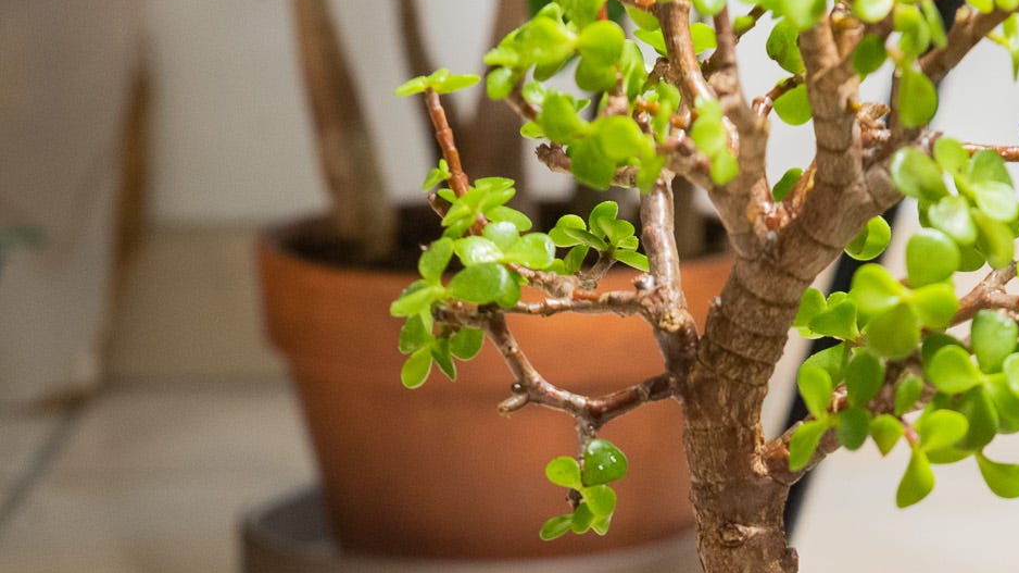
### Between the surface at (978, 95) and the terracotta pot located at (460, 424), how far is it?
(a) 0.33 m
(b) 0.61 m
b

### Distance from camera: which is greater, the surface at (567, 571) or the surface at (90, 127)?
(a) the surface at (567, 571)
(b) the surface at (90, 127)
b

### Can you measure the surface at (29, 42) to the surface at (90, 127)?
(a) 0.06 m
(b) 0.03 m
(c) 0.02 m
a

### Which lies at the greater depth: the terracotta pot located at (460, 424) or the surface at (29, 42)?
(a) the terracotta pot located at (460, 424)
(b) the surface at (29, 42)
b

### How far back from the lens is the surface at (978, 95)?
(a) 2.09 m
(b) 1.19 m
a

